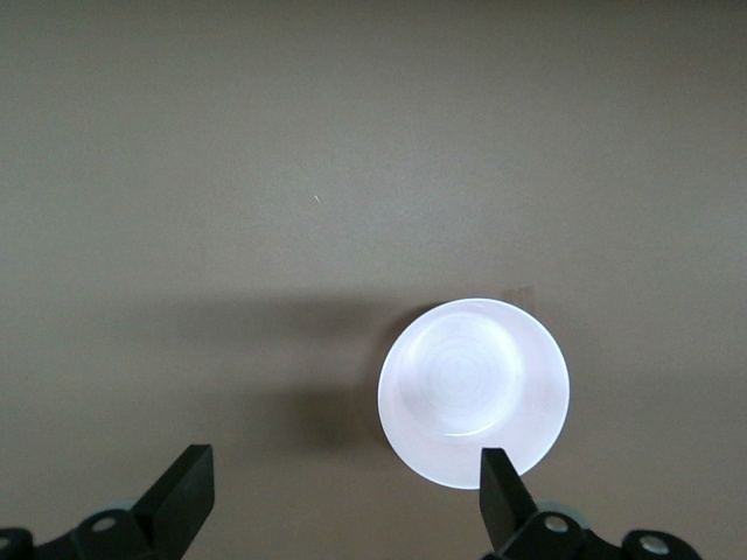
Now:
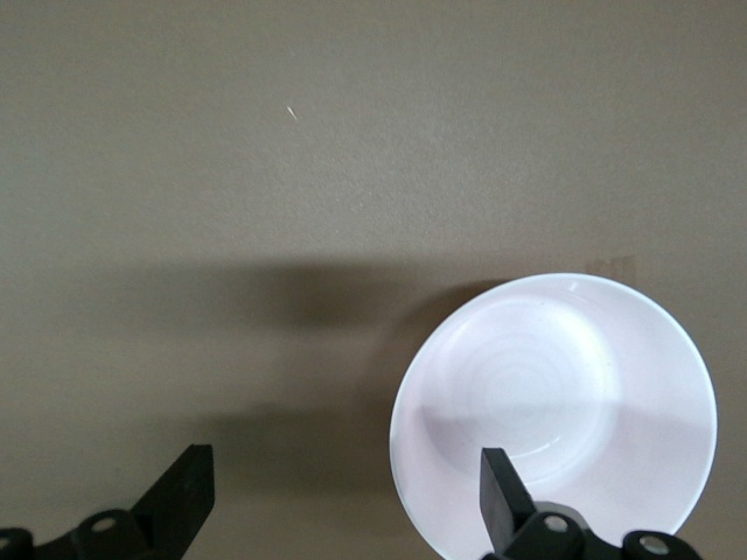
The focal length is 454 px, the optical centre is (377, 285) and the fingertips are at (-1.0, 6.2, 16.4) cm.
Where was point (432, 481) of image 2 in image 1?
[406, 429]
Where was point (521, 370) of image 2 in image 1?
[462, 359]
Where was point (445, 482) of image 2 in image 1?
[415, 431]
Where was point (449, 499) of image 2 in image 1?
[422, 445]
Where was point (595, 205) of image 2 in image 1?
[508, 254]
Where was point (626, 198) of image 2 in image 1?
[527, 250]
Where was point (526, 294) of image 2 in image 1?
[463, 310]
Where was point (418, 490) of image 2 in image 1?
[401, 439]
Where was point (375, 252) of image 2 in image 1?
[368, 285]
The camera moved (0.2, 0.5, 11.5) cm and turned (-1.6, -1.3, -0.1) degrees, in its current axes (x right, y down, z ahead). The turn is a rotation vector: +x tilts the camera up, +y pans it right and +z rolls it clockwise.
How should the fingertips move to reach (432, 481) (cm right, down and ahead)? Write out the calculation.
Same point in image 1: (406, 429)
Lens distortion: small
Corrected for the turn = (406, 429) rotated by (1.6, 1.3, 0.1) degrees = (416, 415)
Shift in y = 415 - 481 = -66 px
Pixels from centre = 415 - 285 = 130 px
Depth = (focal length * move down - pixels from centre * move ahead) / shift = (454 * 0.5 - 130 * 11.5) / (-66) = (227 - 1495) / (-66) = -1268 / (-66) = 19.2 cm
Right of the camera = (x - centre x) * depth / focal length = (432 - 377) * 19.2 / 454 = 2.3 cm
Down from the camera = (y - centre y) * depth / focal length = (481 - 285) * 19.2 / 454 = 8.3 cm
From the fingertips = (right, down, depth) - fingertips = (2.3, 8.3, 19.2) - (-1.0, 6.2, 16.4) = (3.3, 2.1, 2.8) cm
Between the fingers? no
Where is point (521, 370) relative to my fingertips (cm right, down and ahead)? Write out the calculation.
Same point in image 1: (462, 359)
Lens distortion: small
Corrected for the turn = (462, 359) rotated by (1.6, 1.3, 0.1) degrees = (472, 347)
Shift in x = 472 - 521 = -49 px
Pixels from centre = 472 - 377 = 95 px
Depth = (focal length * move right - pixels from centre * move ahead) / shift = (454 * 0.2 - 95 * 11.5) / (-49) = (90.8 - 1092.5) / (-49) = -1001.7 / (-49) = 20.4 cm
Right of the camera = (x - centre x) * depth / focal length = (521 - 377) * 20.4 / 454 = 6.5 cm
Down from the camera = (y - centre y) * depth / focal length = (370 - 285) * 20.4 / 454 = 3.8 cm
From the fingertips = (right, down, depth) - fingertips = (6.5, 3.8, 20.4) - (-1.0, 6.2, 16.4) = (7.5, -2.4, 4.0) cm
Between the fingers? no
